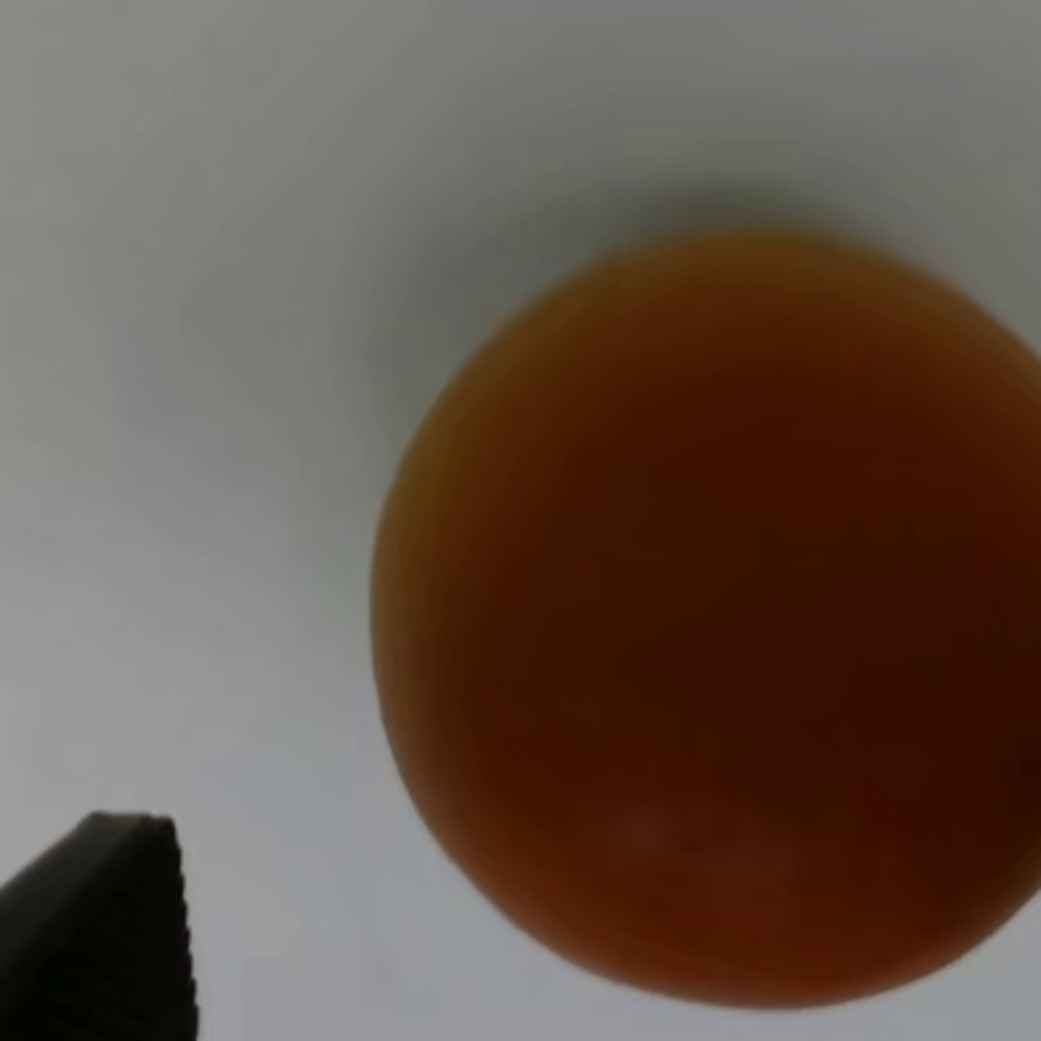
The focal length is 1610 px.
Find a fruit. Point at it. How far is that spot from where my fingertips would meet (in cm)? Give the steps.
Where the fingertips would meet: pixel (679, 845), depth ≈ 12.4 cm
Fruit: pixel (760, 636), depth ≈ 11.2 cm
Ahead = object depth - fingertip depth = 11.2 - 12.4 = -1.2 cm
Right of the fingertips ≈ 0.5 cm
Down from the fingertips ≈ -1.7 cm
Straight-line distance = sqrt(ahead^2 + right^2 + down^2) = sqrt((-1.2)^2 + 0.5^2 + (-1.7)^2) = 2.1 cm
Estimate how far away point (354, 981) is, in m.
0.175
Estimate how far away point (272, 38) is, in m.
0.137
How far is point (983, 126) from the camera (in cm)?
14.2
